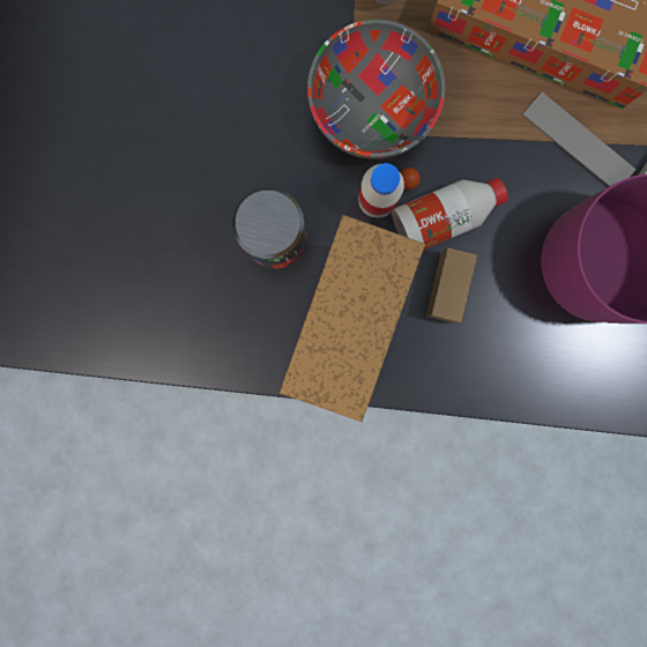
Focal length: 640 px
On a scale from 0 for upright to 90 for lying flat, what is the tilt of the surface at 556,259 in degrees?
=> 1°
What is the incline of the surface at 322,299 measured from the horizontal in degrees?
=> 0°
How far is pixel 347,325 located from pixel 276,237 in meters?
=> 0.153 metres
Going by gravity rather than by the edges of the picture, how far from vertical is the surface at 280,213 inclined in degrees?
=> 90°
